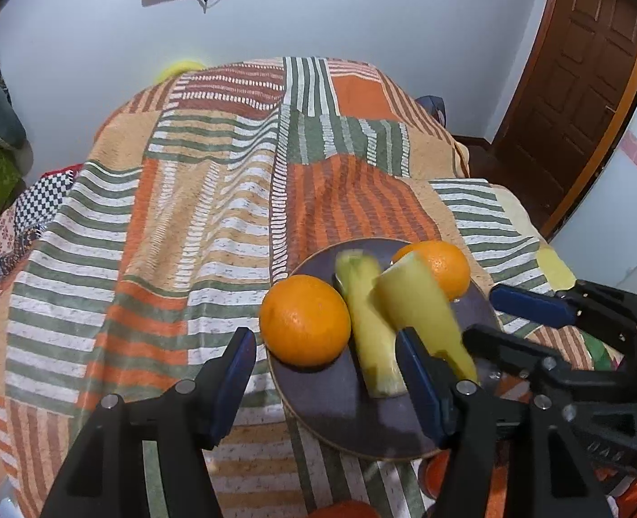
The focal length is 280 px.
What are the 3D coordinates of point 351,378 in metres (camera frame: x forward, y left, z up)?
(0.188, -0.024, -0.087)

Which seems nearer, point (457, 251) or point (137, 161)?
point (457, 251)

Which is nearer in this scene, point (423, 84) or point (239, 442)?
point (239, 442)

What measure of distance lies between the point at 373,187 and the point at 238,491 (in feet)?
1.14

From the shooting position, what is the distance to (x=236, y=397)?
0.08 metres

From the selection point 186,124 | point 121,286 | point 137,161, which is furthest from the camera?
point 186,124

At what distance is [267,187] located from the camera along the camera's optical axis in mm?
297

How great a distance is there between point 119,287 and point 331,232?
0.674ft

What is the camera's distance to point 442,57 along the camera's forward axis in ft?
3.83

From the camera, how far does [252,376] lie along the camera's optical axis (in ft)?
0.60

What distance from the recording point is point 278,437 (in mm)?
156

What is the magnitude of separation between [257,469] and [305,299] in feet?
0.40

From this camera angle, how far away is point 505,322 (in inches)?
9.20

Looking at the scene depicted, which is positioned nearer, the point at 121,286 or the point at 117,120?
the point at 121,286

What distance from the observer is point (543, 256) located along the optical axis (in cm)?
31.4

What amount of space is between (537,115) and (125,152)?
2.21 meters

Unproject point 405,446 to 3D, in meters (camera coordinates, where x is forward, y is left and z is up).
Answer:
(0.148, -0.057, -0.125)

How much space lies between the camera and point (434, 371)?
0.08 m

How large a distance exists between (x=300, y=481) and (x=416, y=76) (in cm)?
171.6

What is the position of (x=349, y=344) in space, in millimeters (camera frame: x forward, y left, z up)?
(202, -23, -64)

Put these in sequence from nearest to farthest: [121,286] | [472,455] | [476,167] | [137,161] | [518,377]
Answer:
[472,455], [518,377], [121,286], [137,161], [476,167]

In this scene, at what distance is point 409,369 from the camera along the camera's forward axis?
0.09 metres

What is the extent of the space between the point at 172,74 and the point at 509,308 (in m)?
1.31
